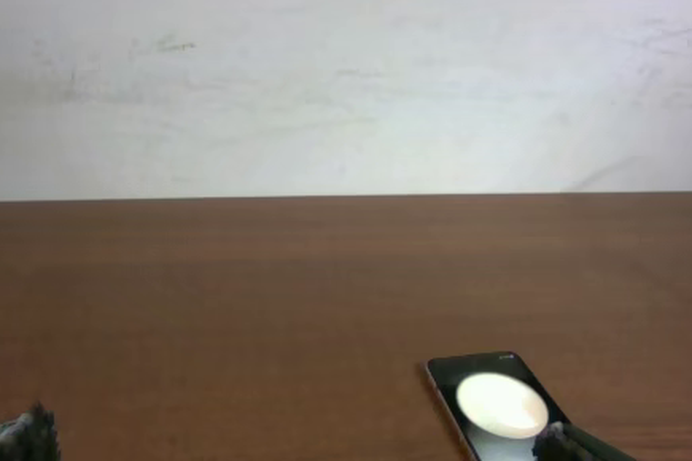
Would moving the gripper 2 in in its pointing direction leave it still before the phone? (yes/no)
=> Yes
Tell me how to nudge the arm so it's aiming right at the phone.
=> Right by 4.5 in; down by 6.2 in
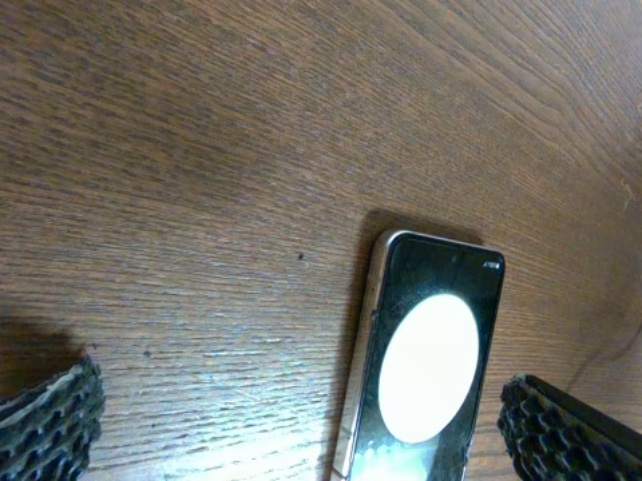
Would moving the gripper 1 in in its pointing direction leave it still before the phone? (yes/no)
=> Yes
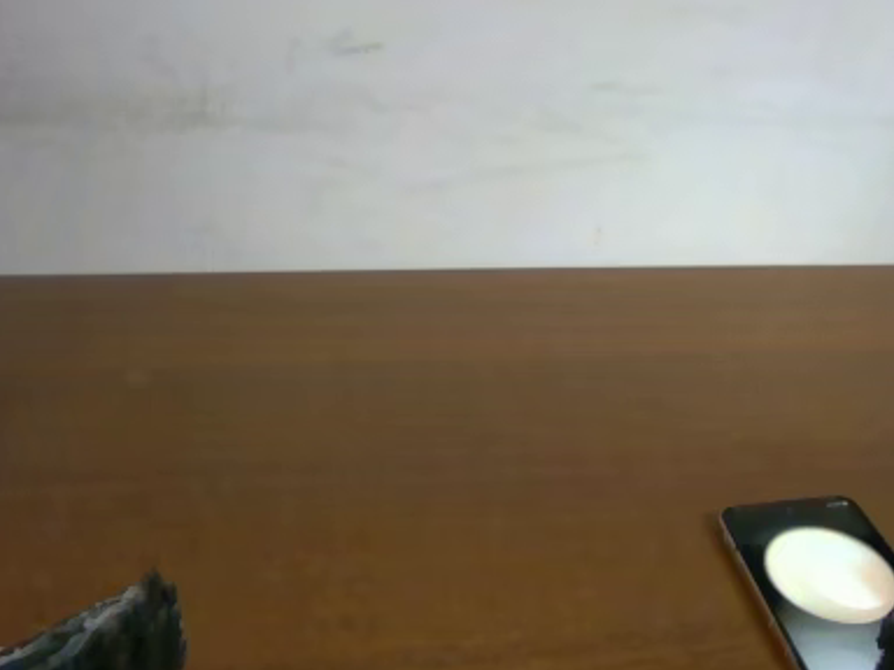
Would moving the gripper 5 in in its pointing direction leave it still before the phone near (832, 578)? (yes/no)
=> Yes
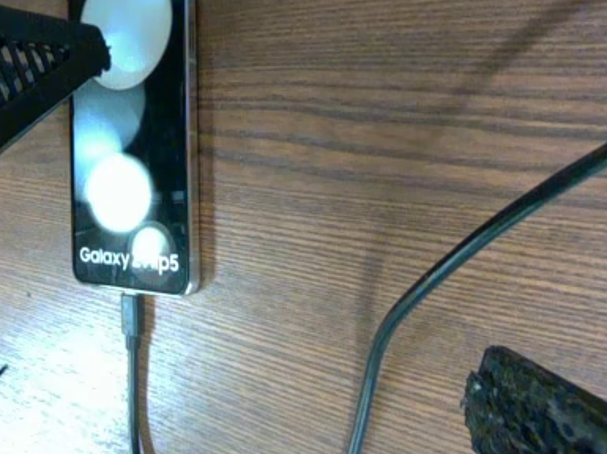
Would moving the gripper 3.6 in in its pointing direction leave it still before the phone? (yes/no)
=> Yes
